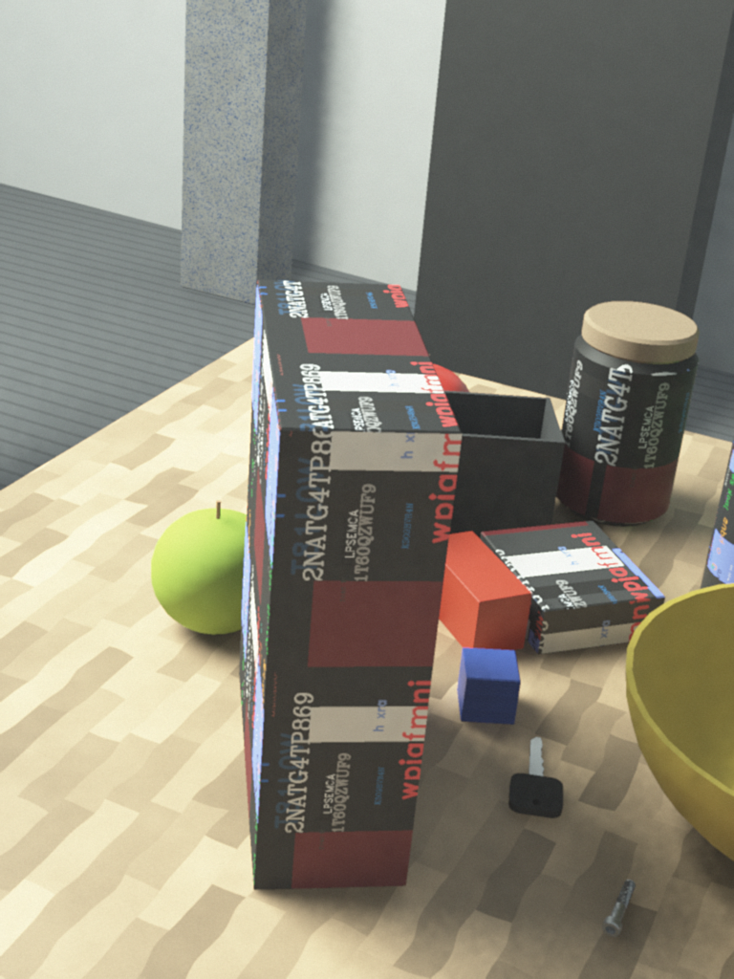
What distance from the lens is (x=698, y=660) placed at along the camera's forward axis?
26.88 inches

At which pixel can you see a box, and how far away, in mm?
[340, 580], 508 mm

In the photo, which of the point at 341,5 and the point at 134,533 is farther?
the point at 341,5

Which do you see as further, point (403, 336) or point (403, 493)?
point (403, 336)

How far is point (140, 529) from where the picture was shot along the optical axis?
2.722 feet

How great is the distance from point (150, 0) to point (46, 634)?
10.537ft

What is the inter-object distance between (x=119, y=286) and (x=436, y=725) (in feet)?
9.396

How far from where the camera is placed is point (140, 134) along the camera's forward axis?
3789 mm

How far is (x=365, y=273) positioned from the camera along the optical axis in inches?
141.91

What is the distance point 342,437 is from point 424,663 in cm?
10.2

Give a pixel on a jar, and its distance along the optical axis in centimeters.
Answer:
(626, 412), 83.9 centimeters

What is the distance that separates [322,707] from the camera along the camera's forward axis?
53.4cm

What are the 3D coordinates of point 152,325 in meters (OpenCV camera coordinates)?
(-0.492, -0.376, 3.194)

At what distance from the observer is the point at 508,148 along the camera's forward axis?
2684 mm

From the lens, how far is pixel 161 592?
2.344ft

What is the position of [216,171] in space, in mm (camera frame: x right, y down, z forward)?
(-352, -744, 3261)

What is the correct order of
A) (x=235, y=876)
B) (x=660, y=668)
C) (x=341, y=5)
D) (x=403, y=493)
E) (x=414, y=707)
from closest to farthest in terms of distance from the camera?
1. (x=403, y=493)
2. (x=414, y=707)
3. (x=235, y=876)
4. (x=660, y=668)
5. (x=341, y=5)

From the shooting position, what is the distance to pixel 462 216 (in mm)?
2781

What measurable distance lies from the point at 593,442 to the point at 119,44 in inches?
125.35
